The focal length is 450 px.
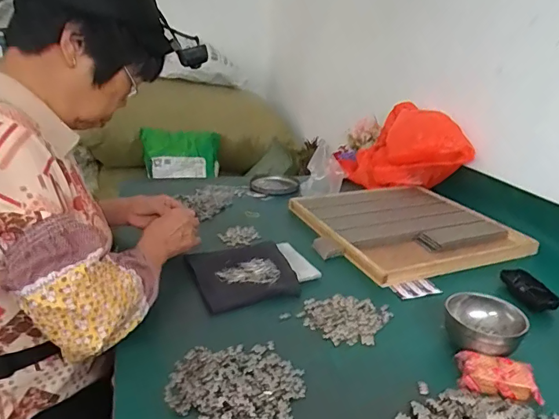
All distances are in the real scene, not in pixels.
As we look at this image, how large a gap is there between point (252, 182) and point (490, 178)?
2.101 feet

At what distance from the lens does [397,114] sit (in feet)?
4.399

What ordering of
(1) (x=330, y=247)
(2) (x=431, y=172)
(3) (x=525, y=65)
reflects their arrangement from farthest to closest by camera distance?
1. (2) (x=431, y=172)
2. (3) (x=525, y=65)
3. (1) (x=330, y=247)

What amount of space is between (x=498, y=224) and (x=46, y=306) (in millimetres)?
946

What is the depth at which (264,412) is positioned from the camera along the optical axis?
0.529m

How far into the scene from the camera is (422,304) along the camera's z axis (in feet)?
2.534

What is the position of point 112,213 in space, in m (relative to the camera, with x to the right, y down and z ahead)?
(-0.345, 0.008, 0.932)

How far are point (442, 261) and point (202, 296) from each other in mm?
462

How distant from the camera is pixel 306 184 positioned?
1.209 meters

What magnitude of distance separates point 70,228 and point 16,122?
14.7cm

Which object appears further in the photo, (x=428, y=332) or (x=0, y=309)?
(x=428, y=332)

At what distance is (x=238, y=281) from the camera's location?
0.801 meters

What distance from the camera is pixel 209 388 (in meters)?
0.557

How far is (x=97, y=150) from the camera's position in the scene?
241.8 centimetres

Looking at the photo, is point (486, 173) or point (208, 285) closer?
point (208, 285)

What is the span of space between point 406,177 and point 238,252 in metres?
0.605

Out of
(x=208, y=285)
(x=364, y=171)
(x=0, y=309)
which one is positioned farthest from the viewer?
(x=364, y=171)

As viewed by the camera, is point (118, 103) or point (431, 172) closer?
point (118, 103)

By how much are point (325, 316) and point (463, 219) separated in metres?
0.521

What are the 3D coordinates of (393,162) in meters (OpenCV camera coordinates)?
(0.318, -0.131, 1.266)

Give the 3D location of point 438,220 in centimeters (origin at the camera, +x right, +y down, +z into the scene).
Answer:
(36.6, 2.6, 103.9)

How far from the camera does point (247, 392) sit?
548 mm

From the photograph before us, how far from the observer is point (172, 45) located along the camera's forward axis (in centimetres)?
80.1
